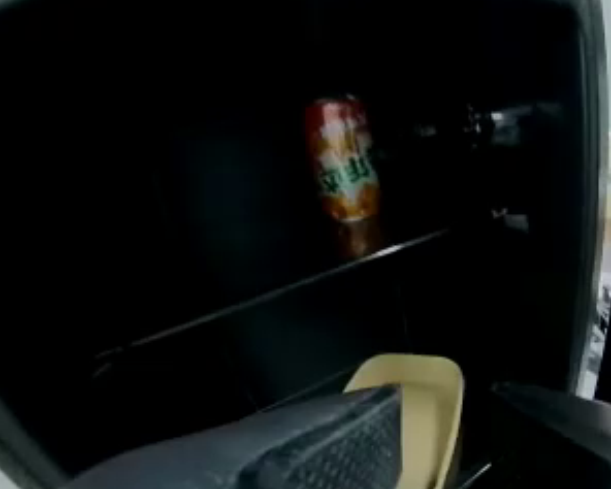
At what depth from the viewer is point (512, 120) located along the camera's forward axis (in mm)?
177

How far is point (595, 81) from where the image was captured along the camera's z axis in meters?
0.12

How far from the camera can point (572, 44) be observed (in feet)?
0.39

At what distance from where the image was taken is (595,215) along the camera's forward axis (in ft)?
0.49

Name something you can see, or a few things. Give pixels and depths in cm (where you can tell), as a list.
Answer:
- red can (343,170): 27.1 cm
- container (422,421)

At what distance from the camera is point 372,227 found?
0.26 m

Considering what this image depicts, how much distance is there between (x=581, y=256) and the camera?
16.5cm
